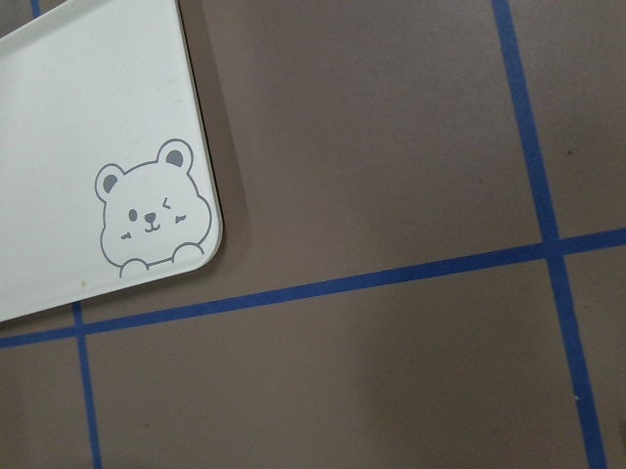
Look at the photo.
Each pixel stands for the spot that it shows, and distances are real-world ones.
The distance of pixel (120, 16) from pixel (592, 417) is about 48.0 centimetres.
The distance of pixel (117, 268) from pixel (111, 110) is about 14.2 centimetres.
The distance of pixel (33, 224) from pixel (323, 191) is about 29.6 centimetres.
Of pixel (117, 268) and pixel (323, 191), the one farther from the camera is pixel (117, 268).
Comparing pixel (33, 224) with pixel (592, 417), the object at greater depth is pixel (33, 224).
